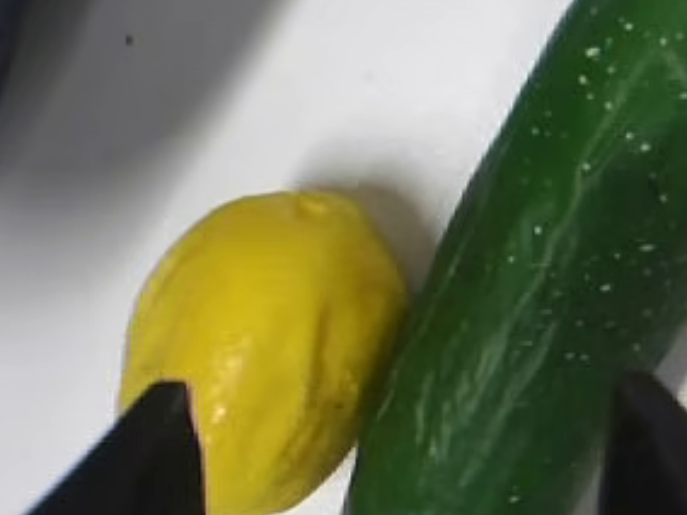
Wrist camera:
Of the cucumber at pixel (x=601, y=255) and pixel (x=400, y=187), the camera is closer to the cucumber at pixel (x=601, y=255).
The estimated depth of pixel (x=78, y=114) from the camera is 28.2 cm.
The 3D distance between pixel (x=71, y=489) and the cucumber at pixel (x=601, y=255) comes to 12.1 cm.
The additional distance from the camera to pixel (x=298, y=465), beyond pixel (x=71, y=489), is 13.5 cm.
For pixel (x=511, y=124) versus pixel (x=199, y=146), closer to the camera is pixel (x=511, y=124).
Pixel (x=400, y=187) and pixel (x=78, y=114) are 8.3 cm apart.
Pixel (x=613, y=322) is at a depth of 20.0 cm.
